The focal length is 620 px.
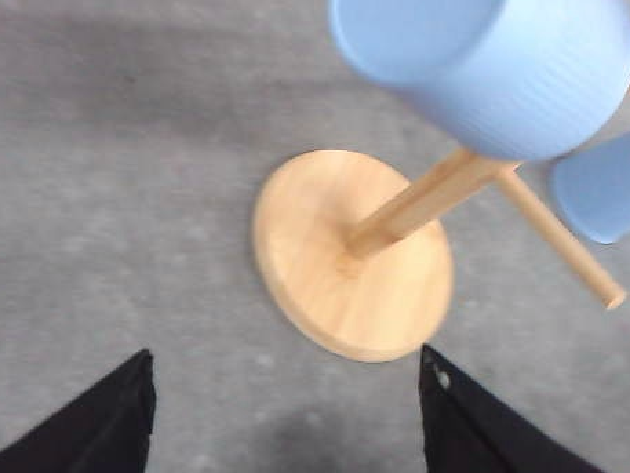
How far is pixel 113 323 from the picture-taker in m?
0.345

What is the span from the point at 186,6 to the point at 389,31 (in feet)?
0.956

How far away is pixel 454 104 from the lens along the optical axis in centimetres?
21.2

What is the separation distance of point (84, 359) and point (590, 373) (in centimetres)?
38.0

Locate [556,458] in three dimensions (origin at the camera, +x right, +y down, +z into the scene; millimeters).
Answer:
(33, 31, 89)

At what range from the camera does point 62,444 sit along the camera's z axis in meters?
0.089

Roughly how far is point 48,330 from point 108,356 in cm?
3.4

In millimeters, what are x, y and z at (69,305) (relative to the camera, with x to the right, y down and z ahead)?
(-134, 38, 338)

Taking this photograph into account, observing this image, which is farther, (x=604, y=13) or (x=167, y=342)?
(x=167, y=342)

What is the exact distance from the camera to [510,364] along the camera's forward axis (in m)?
0.468

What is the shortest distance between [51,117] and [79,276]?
0.335 ft

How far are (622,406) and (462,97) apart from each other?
39.4 centimetres

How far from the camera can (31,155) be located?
35.9cm

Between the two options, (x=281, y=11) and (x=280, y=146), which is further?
(x=281, y=11)

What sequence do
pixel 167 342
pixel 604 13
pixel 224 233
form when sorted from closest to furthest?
pixel 604 13, pixel 167 342, pixel 224 233

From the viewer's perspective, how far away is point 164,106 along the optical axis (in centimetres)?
41.3

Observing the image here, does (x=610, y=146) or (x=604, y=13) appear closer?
(x=604, y=13)

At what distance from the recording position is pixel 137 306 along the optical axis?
1.164ft

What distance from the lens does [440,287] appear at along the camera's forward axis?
0.451 meters

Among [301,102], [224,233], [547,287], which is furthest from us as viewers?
[547,287]

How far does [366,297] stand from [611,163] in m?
0.263

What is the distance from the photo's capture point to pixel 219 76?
44.4cm

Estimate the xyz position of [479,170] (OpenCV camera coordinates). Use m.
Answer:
(0.082, -0.033, 0.318)
